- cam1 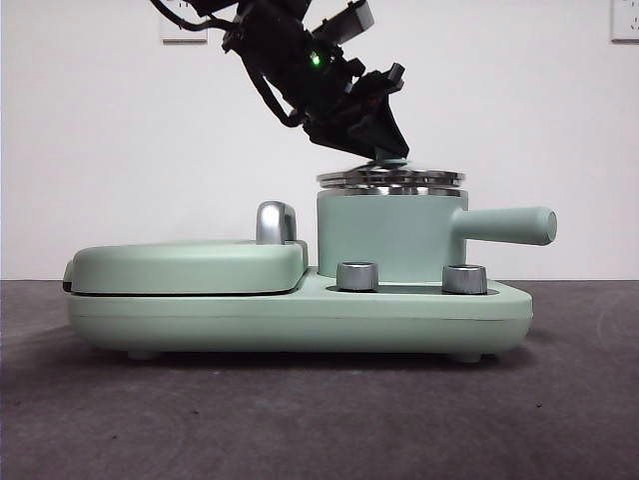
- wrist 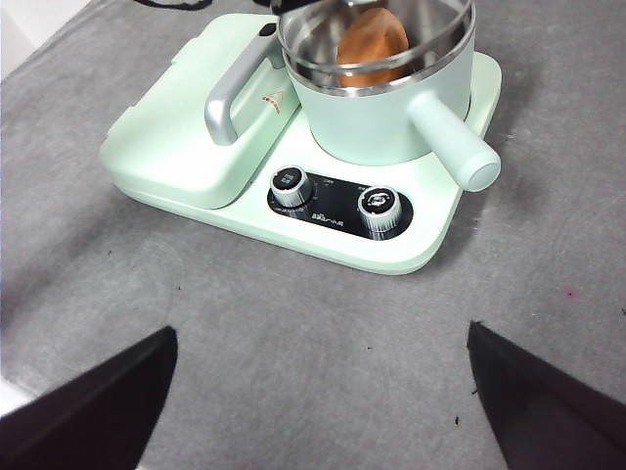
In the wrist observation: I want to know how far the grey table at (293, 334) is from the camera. Approx. 15.1 inches.
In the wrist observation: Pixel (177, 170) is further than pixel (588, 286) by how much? Approx. 2.4 inches.
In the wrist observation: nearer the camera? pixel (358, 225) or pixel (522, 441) Pixel (522, 441).
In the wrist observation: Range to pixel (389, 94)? Approx. 12.8 inches.
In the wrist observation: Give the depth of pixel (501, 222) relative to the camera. Approx. 15.5 inches.
